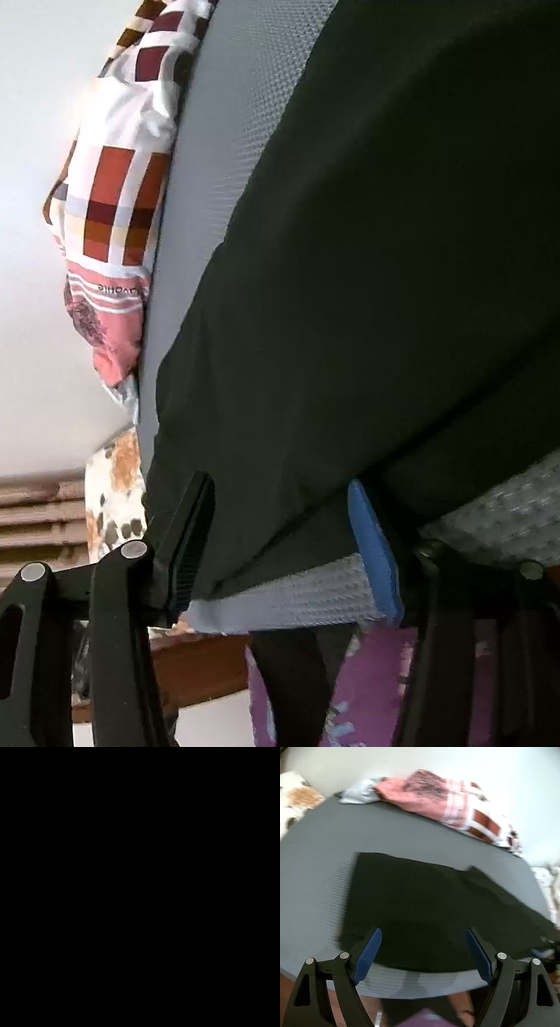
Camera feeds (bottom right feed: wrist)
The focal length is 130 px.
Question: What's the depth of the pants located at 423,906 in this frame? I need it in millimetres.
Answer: 229

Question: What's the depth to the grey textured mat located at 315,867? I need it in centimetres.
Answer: 20.7

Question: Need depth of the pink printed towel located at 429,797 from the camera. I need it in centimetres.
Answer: 38.4

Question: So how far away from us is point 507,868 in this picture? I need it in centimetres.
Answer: 47.3

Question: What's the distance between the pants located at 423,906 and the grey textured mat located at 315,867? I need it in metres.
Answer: 0.233

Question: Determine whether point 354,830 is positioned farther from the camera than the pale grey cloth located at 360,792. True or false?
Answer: False

